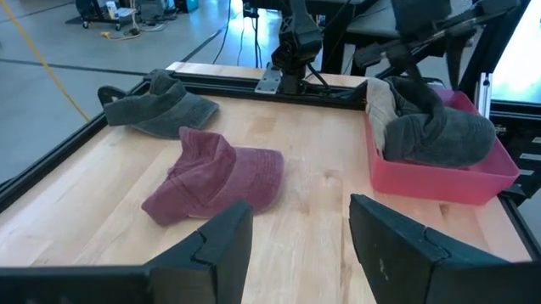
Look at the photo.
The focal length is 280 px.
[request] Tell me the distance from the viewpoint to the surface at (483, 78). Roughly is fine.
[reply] 52 cm
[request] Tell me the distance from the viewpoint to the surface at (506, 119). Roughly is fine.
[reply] 56 cm
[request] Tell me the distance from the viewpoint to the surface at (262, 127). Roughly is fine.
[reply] 57 cm
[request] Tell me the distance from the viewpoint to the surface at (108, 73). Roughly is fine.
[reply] 293 cm
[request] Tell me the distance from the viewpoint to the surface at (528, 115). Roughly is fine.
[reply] 56 cm
